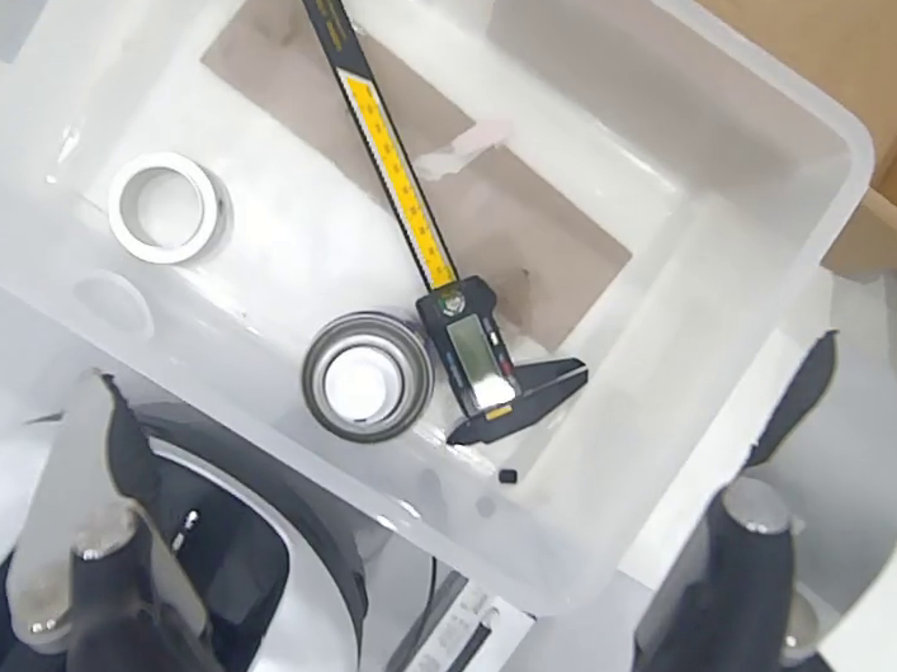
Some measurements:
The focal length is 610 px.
> If a horizontal line swept up the image from its bottom edge, which would it touch first, the round can near <368, 369> or the brown card near <510, 226>?
the round can
> When painting this scene from back to front, would the round can near <368, 369> be painted after the brown card near <510, 226>?
yes
> If a vertical line is drawn on the image halfway between the round can near <368, 369> and the brown card near <510, 226>, is the round can near <368, 369> to its left or right?
left
> If the true camera distance of the brown card near <510, 226> were mistakenly recorded as the distance of the round can near <368, 369>, would the recorded value for the round can near <368, 369> be too low or too high?
too high
